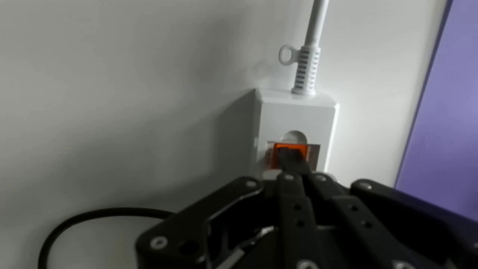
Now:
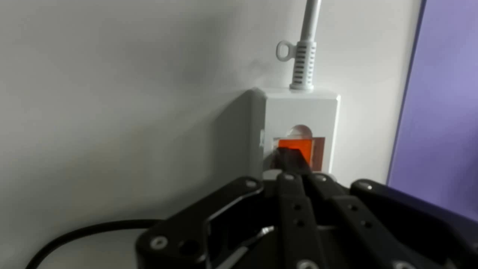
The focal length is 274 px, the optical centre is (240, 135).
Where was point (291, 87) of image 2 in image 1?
[292, 91]
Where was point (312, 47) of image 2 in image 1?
[315, 52]
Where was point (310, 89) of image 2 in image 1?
[311, 95]
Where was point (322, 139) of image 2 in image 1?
[318, 146]
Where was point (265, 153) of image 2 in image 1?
[258, 156]
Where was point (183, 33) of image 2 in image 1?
[191, 32]
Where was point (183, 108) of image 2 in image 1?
[189, 105]
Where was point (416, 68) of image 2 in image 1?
[433, 76]
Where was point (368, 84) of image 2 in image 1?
[378, 91]
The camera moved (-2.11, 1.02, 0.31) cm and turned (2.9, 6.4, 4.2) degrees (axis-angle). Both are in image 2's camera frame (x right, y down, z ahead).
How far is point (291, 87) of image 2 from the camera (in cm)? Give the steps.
Same point in image 1: (292, 91)
Lens distortion: small
Corrected for the turn = (292, 91) rotated by (-2.9, -6.4, -4.2) degrees = (258, 103)
Shift in x = 258 − 291 = -33 px
Pixels from centre = 258 − 240 = 18 px
Depth = (focal length × move right − pixels from centre × move ahead) ÷ shift = (274 × (-2.11) − 18 × 0.31) ÷ (-33) = (-578.14 − 5.58) ÷ (-33) = -583.72 ÷ (-33) = 17.7 cm
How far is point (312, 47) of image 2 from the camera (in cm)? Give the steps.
Same point in image 1: (315, 52)
Lens distortion: small
Corrected for the turn = (315, 52) rotated by (-2.9, -6.4, -4.2) degrees = (277, 65)
Shift in x = 277 − 312 = -35 px
Pixels from centre = 277 − 240 = 37 px
Depth = (focal length × move right − pixels from centre × move ahead) ÷ shift = (274 × (-2.11) − 37 × 0.31) ÷ (-35) = (-578.14 − 11.47) ÷ (-35) = -589.61 ÷ (-35) = 16.8 cm
